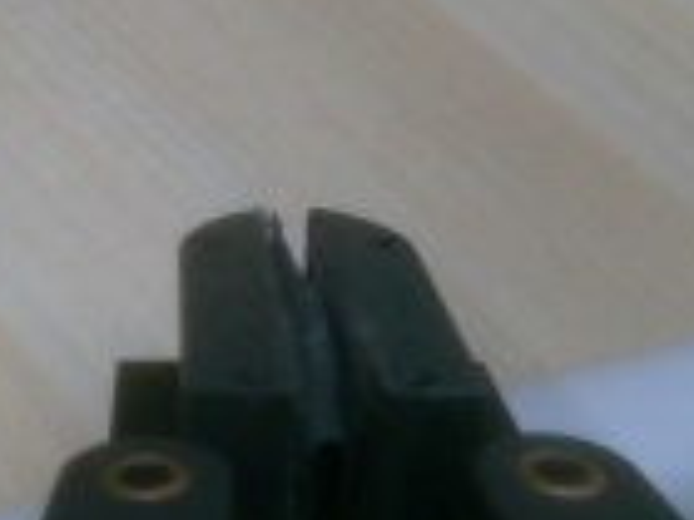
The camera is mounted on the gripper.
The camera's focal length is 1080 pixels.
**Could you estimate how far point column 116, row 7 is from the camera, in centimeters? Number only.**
16

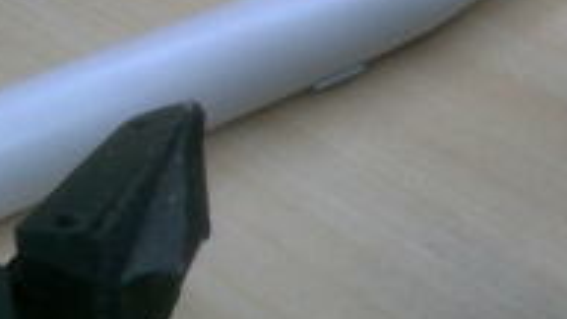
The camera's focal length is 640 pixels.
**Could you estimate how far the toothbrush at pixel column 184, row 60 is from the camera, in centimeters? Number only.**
14

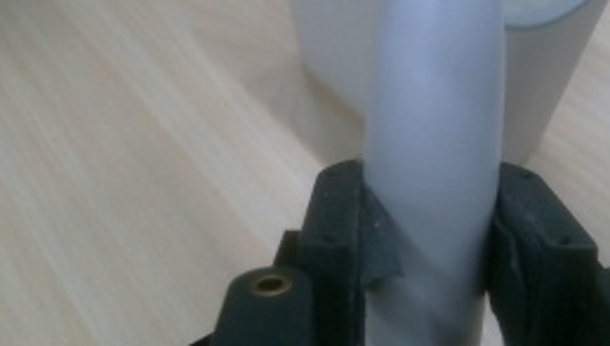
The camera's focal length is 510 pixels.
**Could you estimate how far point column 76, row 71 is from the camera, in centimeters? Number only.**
33

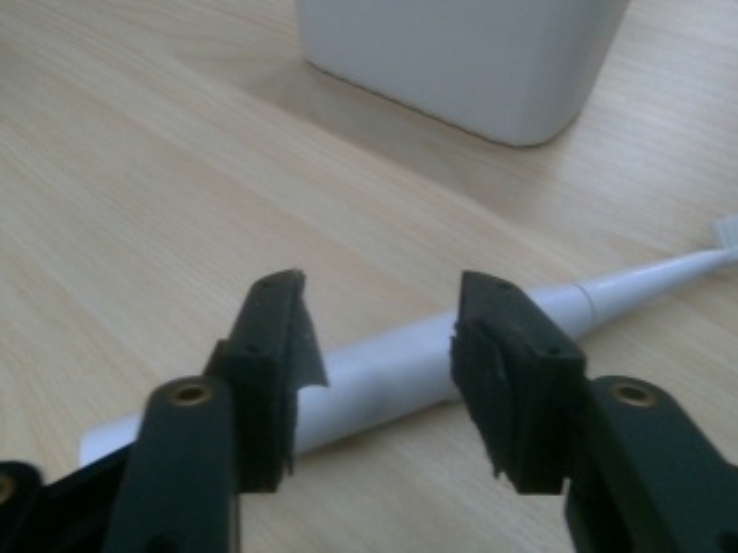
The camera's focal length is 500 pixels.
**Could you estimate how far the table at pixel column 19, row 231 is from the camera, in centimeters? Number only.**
20

